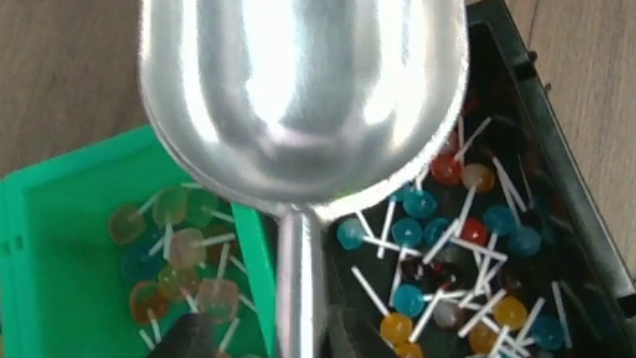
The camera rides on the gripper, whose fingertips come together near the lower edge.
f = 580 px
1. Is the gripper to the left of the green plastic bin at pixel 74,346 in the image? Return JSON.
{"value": false}
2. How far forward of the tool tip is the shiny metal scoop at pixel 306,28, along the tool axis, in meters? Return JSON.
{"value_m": 0.050}
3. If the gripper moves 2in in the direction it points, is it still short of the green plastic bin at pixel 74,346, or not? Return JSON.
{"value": true}
